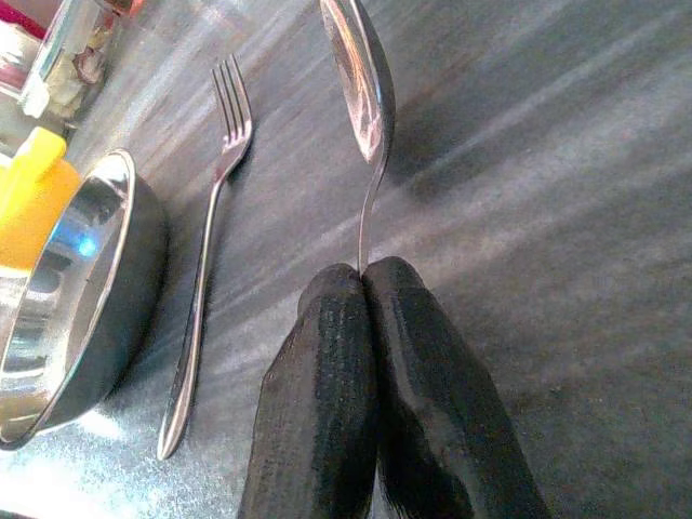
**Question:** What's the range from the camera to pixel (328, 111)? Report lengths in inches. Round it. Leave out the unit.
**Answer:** 6

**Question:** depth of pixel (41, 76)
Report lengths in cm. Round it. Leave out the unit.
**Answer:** 49

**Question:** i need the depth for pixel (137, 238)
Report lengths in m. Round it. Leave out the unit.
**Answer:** 0.20

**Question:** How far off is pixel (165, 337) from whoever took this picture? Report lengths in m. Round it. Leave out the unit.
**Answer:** 0.19

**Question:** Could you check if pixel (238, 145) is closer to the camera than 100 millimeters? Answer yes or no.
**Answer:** no

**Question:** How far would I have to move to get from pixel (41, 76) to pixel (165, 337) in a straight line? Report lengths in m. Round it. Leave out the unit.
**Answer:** 0.47

